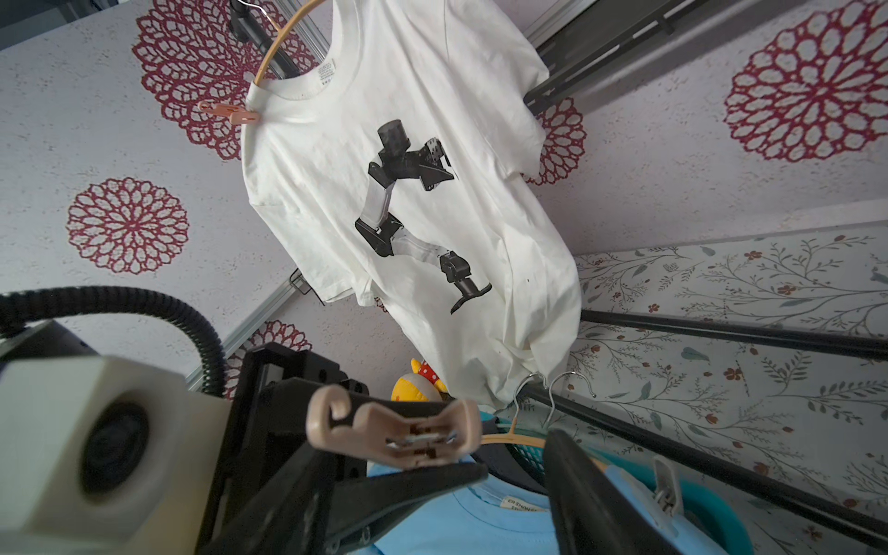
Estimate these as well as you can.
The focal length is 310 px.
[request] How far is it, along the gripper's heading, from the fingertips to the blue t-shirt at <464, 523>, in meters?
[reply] 0.114 meters
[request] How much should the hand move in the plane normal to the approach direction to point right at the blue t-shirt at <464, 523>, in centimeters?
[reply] Right: 2.3 centimeters, down: 26.8 centimeters
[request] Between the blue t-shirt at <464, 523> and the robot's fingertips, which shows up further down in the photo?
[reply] The blue t-shirt at <464, 523>
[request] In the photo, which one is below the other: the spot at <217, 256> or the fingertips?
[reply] The fingertips
